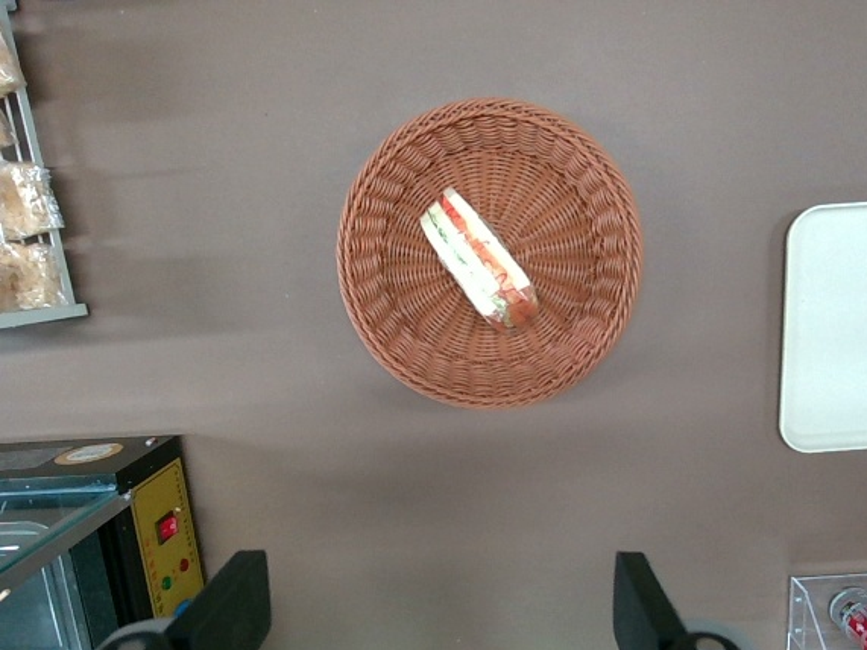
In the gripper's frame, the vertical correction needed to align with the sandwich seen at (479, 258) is 9.2 cm up.
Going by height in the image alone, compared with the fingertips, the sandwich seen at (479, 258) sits higher.
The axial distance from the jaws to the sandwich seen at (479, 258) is 37.8 cm.
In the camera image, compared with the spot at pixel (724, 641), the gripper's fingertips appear higher.
